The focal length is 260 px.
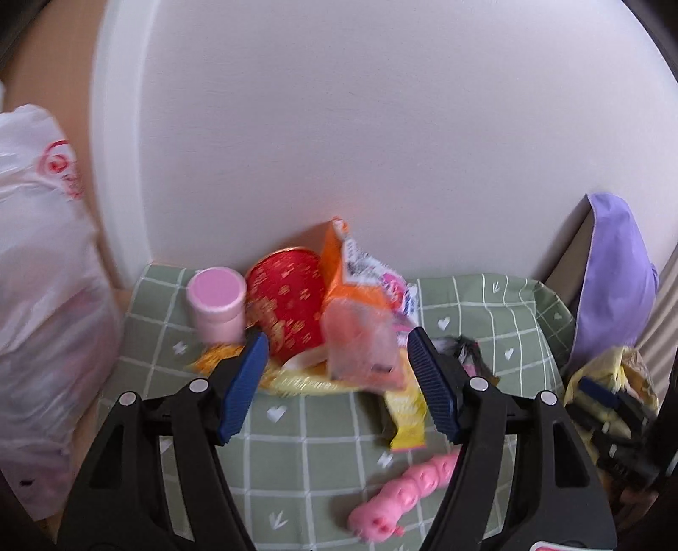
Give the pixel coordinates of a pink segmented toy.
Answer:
[403, 488]

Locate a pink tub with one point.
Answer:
[217,307]

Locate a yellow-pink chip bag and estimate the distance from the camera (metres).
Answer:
(407, 420), 0.198 metres

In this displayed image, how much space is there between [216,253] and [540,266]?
19.20 inches

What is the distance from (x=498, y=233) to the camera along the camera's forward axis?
28.7 cm

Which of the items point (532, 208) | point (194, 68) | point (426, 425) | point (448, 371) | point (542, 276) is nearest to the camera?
point (448, 371)

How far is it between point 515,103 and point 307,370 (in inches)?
12.57

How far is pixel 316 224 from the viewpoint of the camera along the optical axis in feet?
0.835

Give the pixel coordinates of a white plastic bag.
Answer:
(43,297)

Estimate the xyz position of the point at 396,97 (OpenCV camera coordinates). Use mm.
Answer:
(50, -143, 176)

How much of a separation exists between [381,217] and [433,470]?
248 millimetres

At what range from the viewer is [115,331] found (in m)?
0.183

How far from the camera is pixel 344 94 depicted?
17.2 centimetres

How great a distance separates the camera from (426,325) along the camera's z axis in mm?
290

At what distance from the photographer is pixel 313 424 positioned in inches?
7.81

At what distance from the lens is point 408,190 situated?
238 mm

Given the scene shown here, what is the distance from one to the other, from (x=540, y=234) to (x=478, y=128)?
8.34 inches

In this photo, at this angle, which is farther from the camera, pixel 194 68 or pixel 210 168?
pixel 210 168

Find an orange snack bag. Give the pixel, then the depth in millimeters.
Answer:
[352,297], 151 millimeters

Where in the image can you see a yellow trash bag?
[610, 373]

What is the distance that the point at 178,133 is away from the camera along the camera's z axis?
0.561 feet

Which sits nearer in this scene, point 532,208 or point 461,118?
point 461,118

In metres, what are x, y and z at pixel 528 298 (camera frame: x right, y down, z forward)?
(0.299, 0.042, 0.323)
